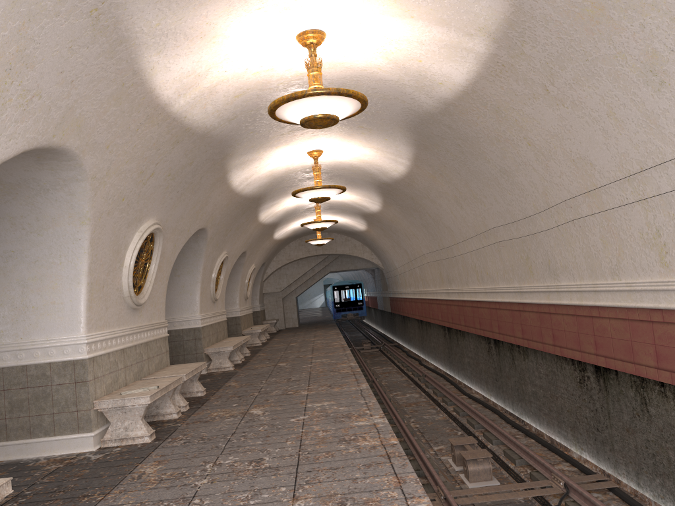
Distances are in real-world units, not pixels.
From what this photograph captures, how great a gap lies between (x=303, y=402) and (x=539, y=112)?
4.59m

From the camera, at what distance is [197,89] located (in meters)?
6.16

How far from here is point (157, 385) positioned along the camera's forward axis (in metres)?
7.06

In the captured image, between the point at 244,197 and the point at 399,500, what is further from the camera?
the point at 244,197

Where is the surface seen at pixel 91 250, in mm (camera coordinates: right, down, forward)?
(-2643, -25, 6275)

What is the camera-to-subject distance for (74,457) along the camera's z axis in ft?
19.6

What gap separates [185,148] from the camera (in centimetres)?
737

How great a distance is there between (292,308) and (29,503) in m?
22.7

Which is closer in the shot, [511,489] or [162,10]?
[162,10]

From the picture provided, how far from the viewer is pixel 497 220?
8.98m

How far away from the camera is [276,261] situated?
81.8 ft

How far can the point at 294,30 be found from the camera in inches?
226

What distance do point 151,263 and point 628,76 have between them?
6491 millimetres

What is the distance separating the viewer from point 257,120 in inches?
318

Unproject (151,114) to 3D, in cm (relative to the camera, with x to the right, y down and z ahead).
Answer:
(-189, -141, 592)

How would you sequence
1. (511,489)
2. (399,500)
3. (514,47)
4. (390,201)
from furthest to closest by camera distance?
1. (390,201)
2. (511,489)
3. (514,47)
4. (399,500)

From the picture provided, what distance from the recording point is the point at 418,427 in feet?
34.2

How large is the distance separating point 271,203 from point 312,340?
5.39 m

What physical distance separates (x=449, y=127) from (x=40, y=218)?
5.04 m

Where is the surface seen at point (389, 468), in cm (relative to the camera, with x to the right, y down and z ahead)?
(41, 168, 456)

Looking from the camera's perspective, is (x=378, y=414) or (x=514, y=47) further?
(x=378, y=414)

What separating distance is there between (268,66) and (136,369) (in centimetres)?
432

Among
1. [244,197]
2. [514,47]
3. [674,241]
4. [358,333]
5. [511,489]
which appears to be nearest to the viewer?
[674,241]
